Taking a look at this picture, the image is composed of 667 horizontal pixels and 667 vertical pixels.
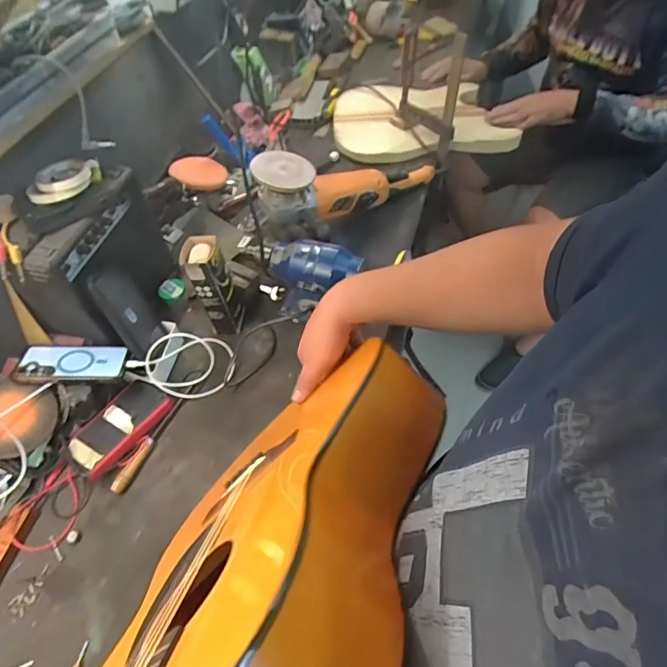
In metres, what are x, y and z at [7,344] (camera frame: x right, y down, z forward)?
(-0.598, 0.020, 0.876)

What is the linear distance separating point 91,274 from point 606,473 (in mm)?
765

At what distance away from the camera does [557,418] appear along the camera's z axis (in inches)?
9.44

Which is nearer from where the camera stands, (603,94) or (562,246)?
(562,246)

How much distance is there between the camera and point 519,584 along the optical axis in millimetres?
234

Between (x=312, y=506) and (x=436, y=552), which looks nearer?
(x=436, y=552)

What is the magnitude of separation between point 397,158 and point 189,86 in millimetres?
506

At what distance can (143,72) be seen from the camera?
987 millimetres

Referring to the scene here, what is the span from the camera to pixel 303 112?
1.329m

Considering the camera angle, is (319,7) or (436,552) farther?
(319,7)

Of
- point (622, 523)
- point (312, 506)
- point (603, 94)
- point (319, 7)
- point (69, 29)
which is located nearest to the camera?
point (622, 523)

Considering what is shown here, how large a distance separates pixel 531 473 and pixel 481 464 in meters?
0.042

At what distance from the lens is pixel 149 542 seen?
687 millimetres

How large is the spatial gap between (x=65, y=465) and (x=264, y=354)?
363 millimetres

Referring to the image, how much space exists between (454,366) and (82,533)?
1219mm

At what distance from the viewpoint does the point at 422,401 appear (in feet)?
1.597

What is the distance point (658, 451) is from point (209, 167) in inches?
42.54

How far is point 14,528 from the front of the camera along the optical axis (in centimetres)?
69.9

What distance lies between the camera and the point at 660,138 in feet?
3.898

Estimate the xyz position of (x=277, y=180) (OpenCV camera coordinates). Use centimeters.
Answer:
(-10.3, -27.8, 87.0)

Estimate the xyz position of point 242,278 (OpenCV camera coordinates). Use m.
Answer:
(-0.175, -0.105, 0.915)

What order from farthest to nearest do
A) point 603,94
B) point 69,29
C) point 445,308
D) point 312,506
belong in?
point 603,94
point 69,29
point 445,308
point 312,506

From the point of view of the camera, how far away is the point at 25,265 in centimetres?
68.0
